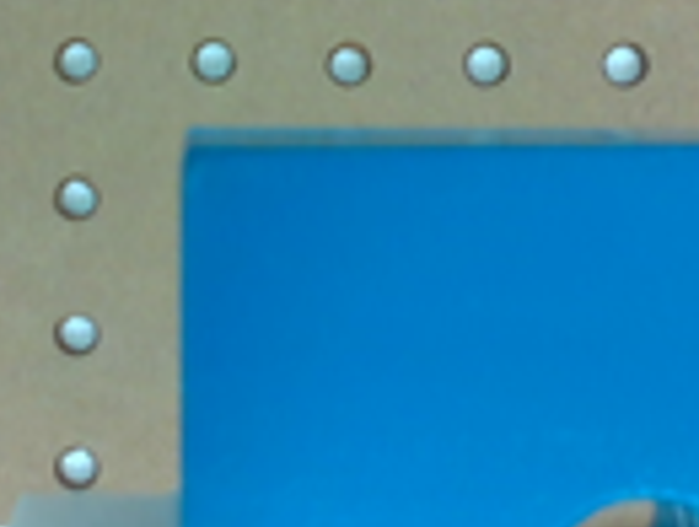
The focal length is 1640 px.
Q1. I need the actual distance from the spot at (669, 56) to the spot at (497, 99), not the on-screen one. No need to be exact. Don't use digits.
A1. three centimetres

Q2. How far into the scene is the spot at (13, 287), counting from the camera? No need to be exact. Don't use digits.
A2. thirty centimetres

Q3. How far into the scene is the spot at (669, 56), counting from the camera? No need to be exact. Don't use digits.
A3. thirty-one centimetres

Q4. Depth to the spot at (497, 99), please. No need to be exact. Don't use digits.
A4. thirty-one centimetres

